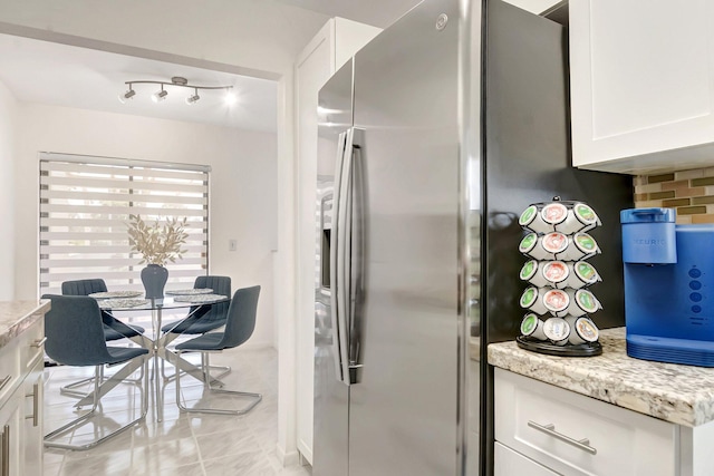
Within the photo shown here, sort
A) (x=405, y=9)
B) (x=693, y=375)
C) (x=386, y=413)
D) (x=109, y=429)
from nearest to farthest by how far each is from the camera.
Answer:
(x=693, y=375) < (x=386, y=413) < (x=405, y=9) < (x=109, y=429)

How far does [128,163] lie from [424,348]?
14.1 feet

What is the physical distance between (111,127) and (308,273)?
3.46 meters

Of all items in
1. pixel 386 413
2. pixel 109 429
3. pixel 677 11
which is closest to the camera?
pixel 677 11

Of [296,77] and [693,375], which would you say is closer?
[693,375]

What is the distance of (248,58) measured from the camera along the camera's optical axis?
2229mm

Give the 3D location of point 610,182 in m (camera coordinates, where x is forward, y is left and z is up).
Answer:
(1.38, -0.82, 0.18)

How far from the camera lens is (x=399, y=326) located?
1221mm

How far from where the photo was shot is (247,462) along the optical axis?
233 cm

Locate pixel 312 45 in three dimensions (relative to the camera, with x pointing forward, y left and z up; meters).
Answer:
(2.09, 0.22, 0.95)

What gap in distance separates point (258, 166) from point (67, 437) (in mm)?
3276

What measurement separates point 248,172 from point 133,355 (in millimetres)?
2692

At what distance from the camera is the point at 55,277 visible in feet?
13.7

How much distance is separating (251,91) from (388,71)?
2730mm

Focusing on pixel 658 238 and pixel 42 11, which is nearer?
pixel 658 238

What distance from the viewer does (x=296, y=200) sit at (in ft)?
7.67

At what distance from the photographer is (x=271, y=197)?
16.8 ft

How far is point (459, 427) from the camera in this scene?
3.37ft

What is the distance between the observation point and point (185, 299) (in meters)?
3.15

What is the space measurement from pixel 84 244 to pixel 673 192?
4.78 m

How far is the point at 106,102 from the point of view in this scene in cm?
397

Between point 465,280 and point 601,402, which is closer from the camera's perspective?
point 601,402

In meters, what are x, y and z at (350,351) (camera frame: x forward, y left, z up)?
(1.42, 0.02, -0.38)
